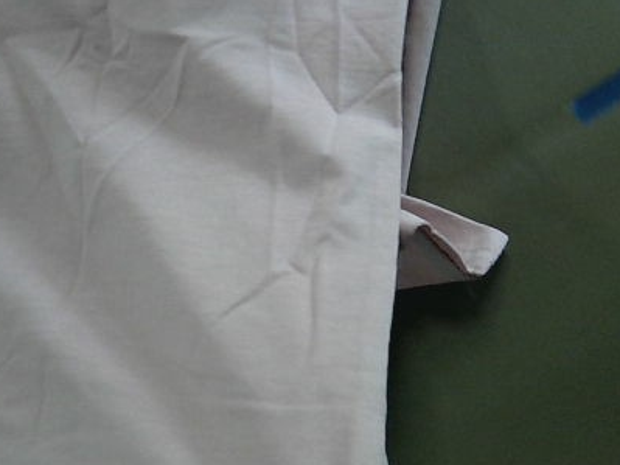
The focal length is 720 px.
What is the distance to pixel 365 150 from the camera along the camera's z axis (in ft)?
0.86

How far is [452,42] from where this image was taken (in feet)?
0.88

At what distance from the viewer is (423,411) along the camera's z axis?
0.27 m

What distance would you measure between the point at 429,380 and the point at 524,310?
0.04 metres

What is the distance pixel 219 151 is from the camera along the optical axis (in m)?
0.27

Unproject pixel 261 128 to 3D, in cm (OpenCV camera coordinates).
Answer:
(-1.8, -3.8, 26.5)

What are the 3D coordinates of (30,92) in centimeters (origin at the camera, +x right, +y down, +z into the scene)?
(-10.5, -5.2, 26.9)

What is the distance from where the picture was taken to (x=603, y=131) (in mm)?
270

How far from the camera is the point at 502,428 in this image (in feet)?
0.90

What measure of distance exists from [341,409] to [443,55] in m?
0.13

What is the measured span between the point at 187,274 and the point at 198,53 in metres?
0.08

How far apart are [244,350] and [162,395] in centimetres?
3.4

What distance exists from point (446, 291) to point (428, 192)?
0.125 feet

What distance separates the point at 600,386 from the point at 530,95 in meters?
0.11

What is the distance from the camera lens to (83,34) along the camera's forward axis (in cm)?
27.2

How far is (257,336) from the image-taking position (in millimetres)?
247

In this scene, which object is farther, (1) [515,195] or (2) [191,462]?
(1) [515,195]

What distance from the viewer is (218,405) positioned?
0.24m

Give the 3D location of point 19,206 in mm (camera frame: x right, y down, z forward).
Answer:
(-110, -10, 272)

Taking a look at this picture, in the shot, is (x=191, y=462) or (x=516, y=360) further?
(x=516, y=360)
